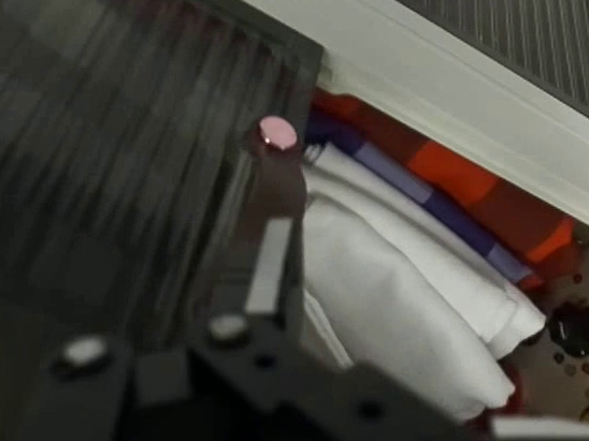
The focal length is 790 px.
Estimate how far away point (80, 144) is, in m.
0.252
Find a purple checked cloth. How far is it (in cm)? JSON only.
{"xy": [326, 131], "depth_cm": 38.9}
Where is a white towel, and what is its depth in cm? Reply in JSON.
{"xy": [402, 333], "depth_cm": 37.5}
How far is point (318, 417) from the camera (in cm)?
9.0
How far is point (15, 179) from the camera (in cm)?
23.3
